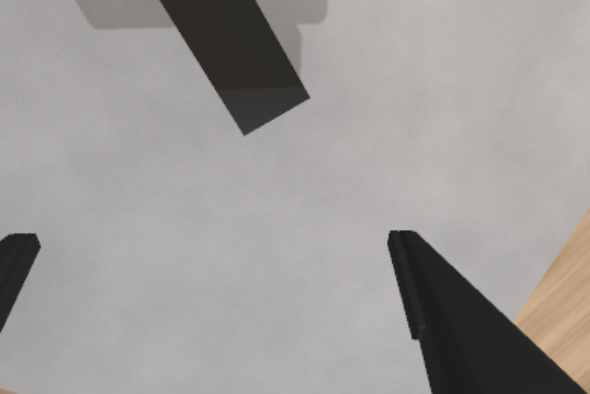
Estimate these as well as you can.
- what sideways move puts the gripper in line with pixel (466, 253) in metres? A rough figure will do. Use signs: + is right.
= 0.10
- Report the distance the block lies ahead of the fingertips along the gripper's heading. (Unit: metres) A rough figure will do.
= 0.07
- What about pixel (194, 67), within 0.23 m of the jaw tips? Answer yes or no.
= yes
